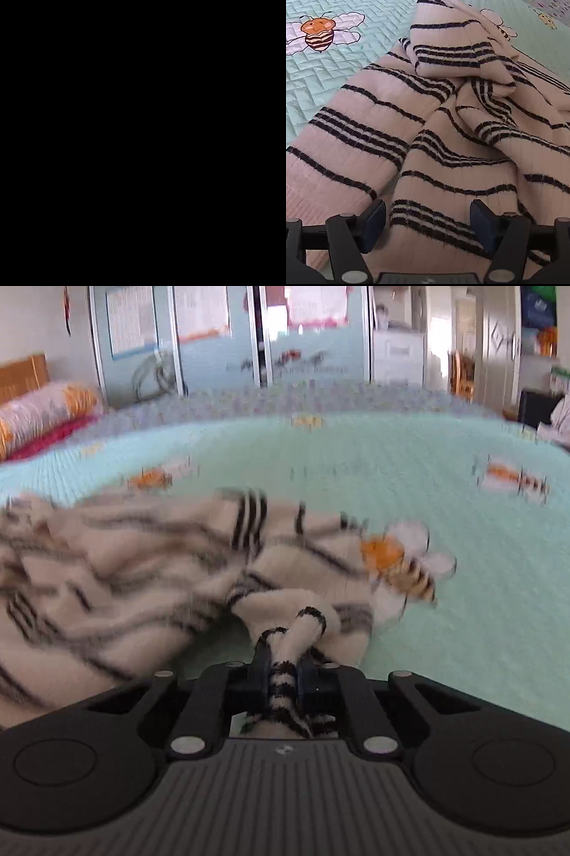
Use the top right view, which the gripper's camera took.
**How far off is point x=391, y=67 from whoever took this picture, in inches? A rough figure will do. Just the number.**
11

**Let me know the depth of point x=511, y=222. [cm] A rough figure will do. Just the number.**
9

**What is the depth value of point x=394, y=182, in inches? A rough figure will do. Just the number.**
8

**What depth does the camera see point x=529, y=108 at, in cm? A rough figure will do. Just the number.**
27

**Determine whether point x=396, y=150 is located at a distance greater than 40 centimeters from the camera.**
no

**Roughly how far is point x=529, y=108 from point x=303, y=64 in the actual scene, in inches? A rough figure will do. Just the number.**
10

